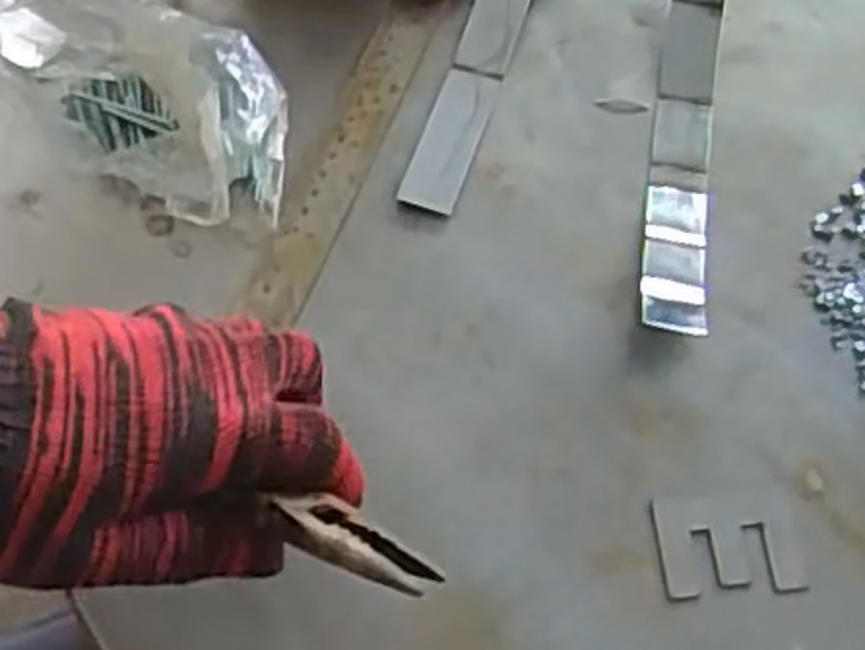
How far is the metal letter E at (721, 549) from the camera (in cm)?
45.0
